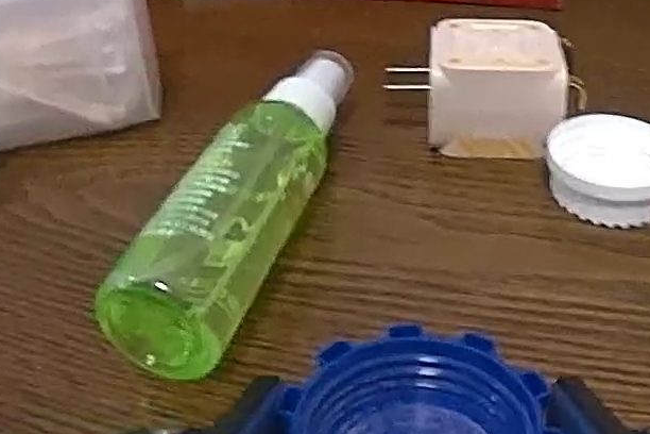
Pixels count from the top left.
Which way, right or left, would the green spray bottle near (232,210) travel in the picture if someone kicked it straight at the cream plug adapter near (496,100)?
right
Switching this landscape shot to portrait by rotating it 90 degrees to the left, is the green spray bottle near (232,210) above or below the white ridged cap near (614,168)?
below
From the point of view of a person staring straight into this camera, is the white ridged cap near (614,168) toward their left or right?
left
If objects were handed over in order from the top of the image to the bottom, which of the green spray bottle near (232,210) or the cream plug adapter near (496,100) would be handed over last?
the green spray bottle
